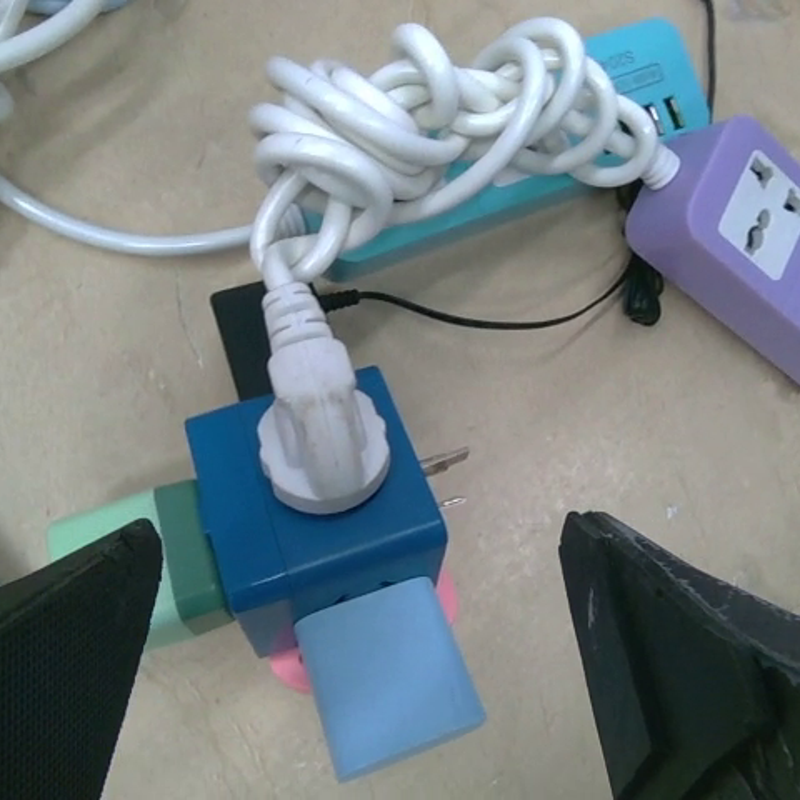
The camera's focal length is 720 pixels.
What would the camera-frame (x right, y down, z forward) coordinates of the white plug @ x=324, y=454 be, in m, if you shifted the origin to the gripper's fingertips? (-0.013, -0.013, 0.021)
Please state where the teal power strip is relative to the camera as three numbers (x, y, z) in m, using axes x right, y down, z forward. (0.086, -0.131, 0.265)
